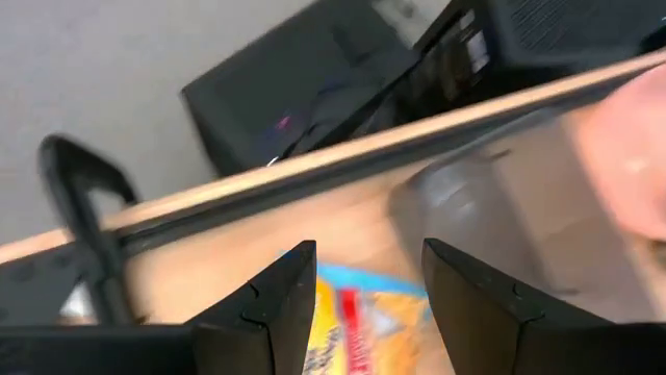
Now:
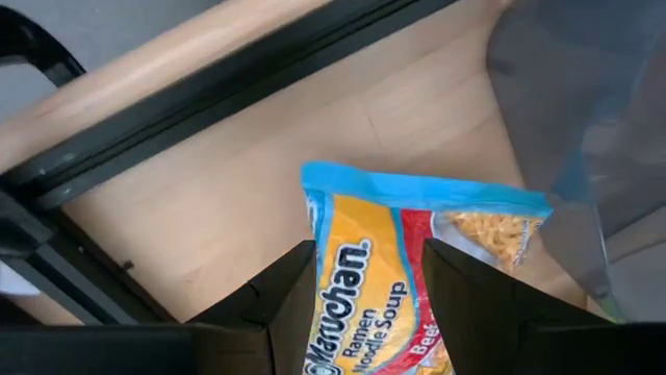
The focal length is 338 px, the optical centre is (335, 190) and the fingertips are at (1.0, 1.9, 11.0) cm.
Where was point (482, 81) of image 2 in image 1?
[388, 222]
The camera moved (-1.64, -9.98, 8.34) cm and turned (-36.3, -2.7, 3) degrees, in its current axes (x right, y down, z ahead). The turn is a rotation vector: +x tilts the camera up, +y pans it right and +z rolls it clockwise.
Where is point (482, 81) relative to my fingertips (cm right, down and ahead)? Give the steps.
In image 1: (388, 222)
Lens distortion: small
Without the rotation = (388, 222) rotated by (36.3, 2.7, -3) degrees = (411, -17)
Parallax in y = -17 - 81 = -98 px
Pixels from centre = -17 - 190 = -207 px
Depth = (focal length * move down - pixels from centre * move ahead) / parallax = (338 * (-9.98) - (-207) * 8.34) / (-98) = (-3373.24 - (-1726.38)) / (-98) = -1646.86 / (-98) = 16.8 cm
Right of the camera = (x - centre x) * depth / focal length = (482 - 335) * 16.8 / 338 = 7.3 cm
Down from the camera = (y - centre y) * depth / focal length = (81 - 190) * 16.8 / 338 = -5.4 cm
Offset = (right, down, depth) - fingertips = (7.3, -5.4, 16.8) - (1.0, 1.9, 11.0) = (6.3, -7.3, 5.8) cm
Between the fingers? no
